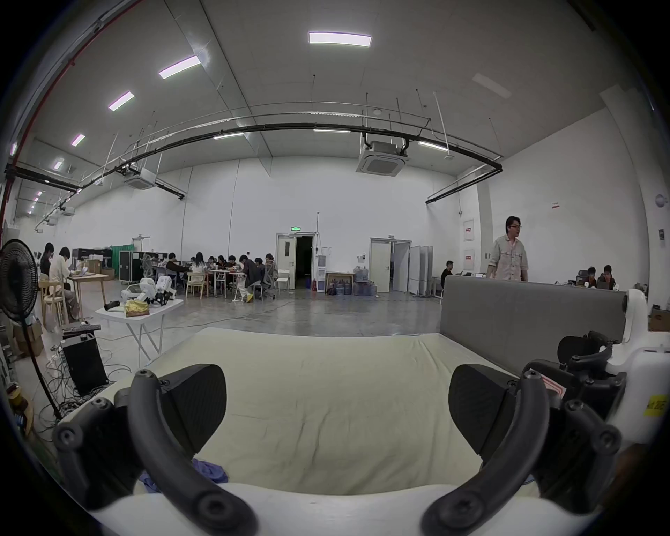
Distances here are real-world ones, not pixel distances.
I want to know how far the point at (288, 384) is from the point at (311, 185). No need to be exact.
7.32 m
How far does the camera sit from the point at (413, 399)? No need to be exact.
0.69 m
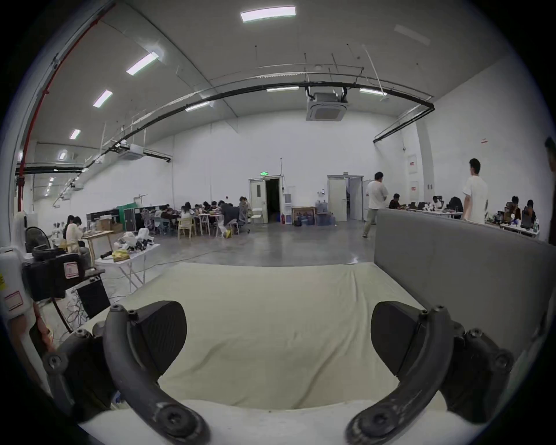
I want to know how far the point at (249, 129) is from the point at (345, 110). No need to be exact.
4.88 m
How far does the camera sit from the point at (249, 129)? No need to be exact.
6.77 m
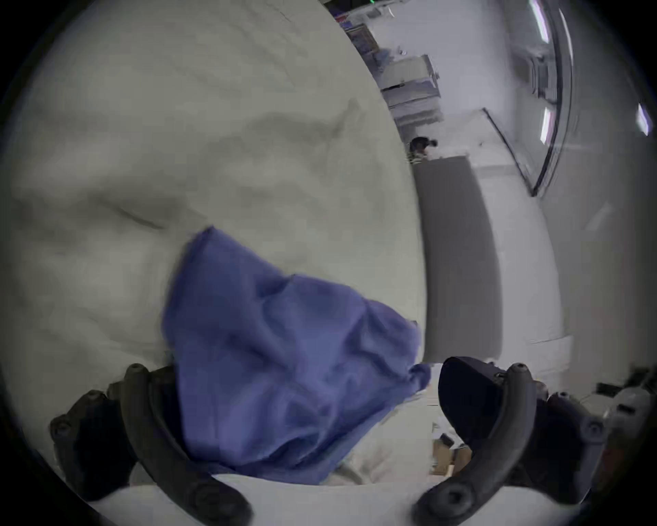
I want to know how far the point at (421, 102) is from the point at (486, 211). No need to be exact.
6.46 m
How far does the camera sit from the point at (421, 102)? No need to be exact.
4.50 m
